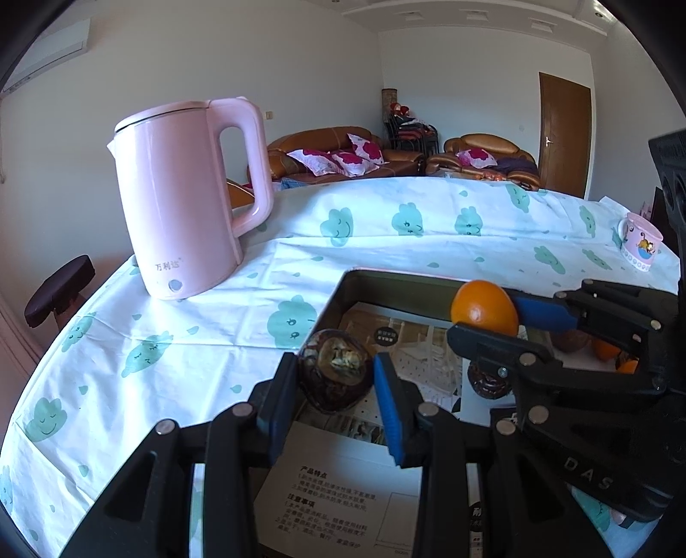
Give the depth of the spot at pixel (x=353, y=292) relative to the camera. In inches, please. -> roughly 8.4 in
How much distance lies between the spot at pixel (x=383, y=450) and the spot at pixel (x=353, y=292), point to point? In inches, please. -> roughly 4.9 in
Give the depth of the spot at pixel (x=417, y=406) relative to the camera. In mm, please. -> roughly 79 mm
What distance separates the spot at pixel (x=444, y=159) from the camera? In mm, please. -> roughly 2817 mm
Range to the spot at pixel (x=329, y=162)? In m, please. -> roughly 2.064 m
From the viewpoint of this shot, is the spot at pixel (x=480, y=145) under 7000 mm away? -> yes
